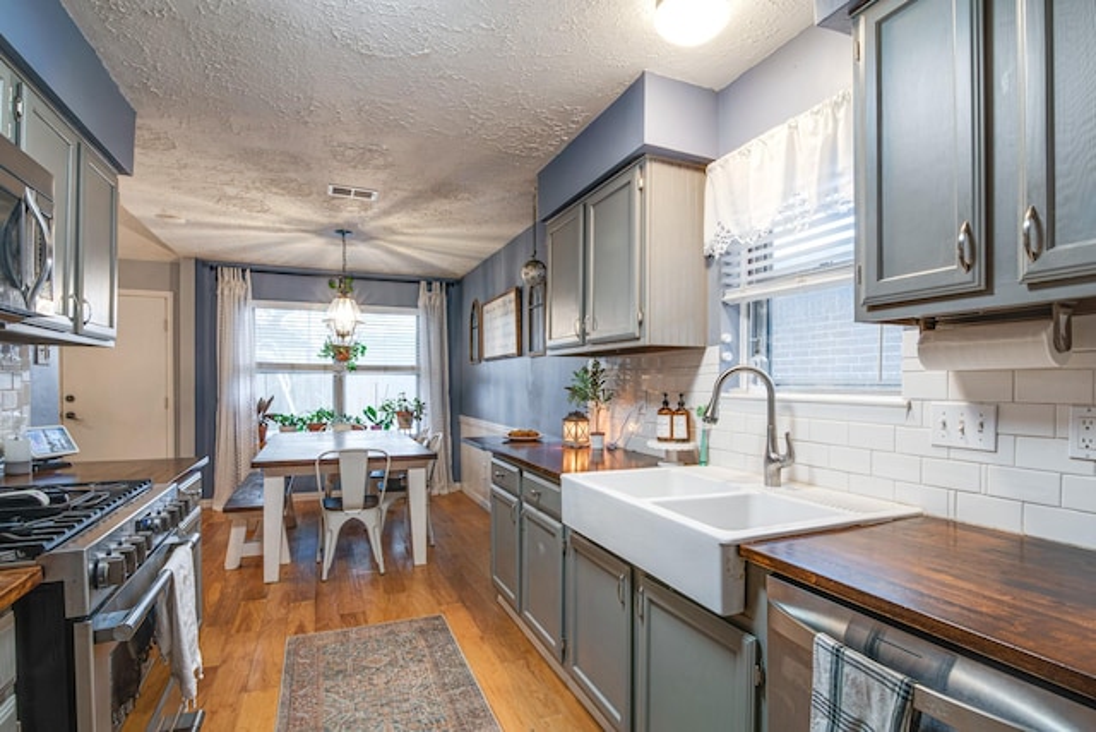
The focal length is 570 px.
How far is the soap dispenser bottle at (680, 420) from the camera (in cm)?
236.3
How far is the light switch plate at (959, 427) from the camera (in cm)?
141.0
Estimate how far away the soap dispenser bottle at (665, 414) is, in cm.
240.8
